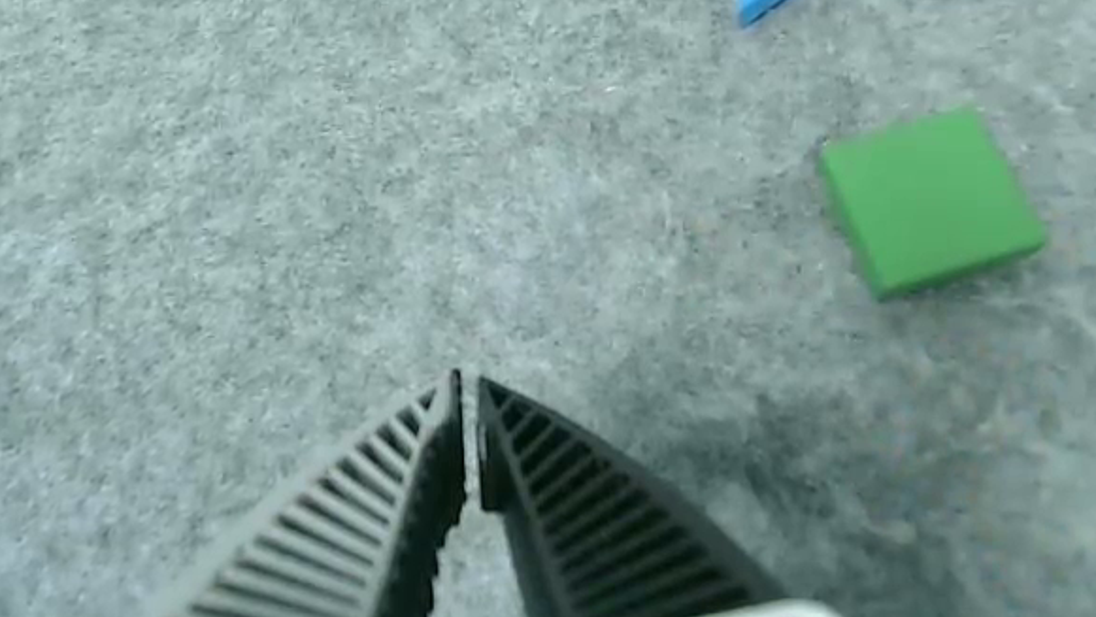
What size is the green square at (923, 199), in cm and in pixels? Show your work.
Physical size ≈ 3.6 cm
Endpoints: (843, 225), (1011, 173)
Apparent size = √((1011 - 843)² + (225 - 173)²) = 176 px
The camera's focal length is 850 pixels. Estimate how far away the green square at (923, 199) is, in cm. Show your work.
Distance from the camera = focal length × physical size / apparent size = 850 × 3.6 / 176 = 17.4 cm
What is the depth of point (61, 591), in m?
0.189
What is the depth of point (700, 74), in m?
0.224
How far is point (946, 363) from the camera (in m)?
0.176
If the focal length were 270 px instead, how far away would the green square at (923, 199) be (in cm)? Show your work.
Distance from the camera = focal length × physical size / apparent size = 270 × 3.6 / 176 = 5.5 cm
